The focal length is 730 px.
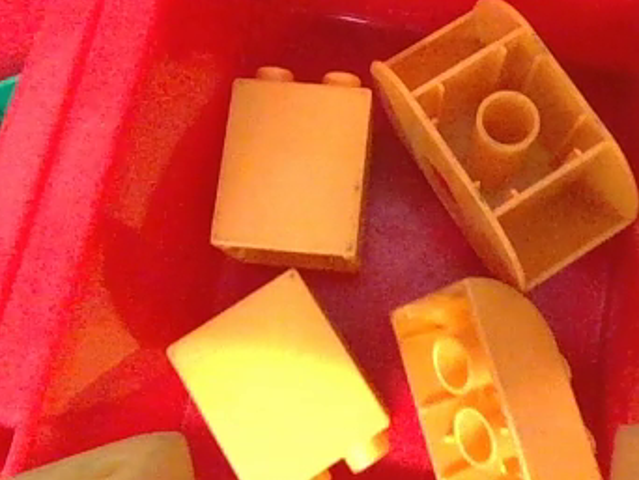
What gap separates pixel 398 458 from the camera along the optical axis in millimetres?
179

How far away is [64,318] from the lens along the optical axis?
117 millimetres

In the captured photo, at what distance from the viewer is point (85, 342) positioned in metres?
0.125

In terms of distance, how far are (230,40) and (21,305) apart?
7.3 cm

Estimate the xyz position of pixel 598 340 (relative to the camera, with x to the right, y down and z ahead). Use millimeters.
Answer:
(69, 25, 177)

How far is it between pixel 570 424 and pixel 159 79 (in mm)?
106

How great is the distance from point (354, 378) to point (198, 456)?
5.2 centimetres

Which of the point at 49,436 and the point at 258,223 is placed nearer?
the point at 49,436

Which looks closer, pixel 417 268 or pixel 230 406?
pixel 230 406

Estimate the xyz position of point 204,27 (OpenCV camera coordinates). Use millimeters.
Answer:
(-22, -42, 144)

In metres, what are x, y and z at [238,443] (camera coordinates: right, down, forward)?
(-0.016, 0.041, 0.153)

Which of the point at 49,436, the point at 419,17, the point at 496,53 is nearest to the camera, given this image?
the point at 49,436

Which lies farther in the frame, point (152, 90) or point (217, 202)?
point (217, 202)

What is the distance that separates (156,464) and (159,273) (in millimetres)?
67

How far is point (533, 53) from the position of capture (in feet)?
0.493

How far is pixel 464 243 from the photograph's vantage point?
186 millimetres

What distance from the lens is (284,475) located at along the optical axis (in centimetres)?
15.2

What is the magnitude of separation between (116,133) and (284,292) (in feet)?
0.173

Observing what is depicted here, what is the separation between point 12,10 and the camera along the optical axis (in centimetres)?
21.2

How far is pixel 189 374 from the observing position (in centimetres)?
15.7

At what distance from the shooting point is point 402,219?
0.190m

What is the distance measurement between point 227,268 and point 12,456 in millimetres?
81

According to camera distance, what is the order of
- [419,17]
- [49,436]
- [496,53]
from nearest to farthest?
[49,436] < [496,53] < [419,17]
